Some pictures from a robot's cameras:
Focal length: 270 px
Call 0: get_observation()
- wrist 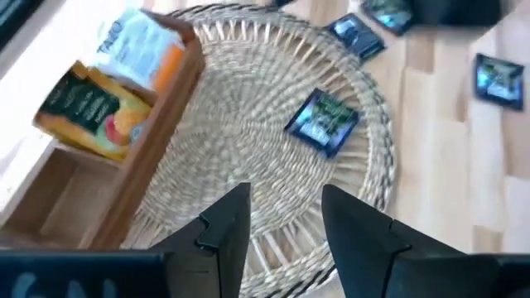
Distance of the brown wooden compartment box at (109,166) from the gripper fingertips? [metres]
~0.195 m
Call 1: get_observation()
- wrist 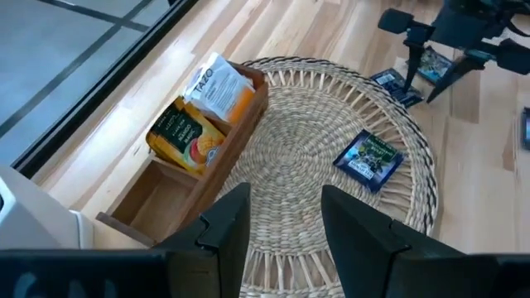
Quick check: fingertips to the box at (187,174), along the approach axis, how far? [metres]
~0.169 m
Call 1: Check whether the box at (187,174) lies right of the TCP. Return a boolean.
False
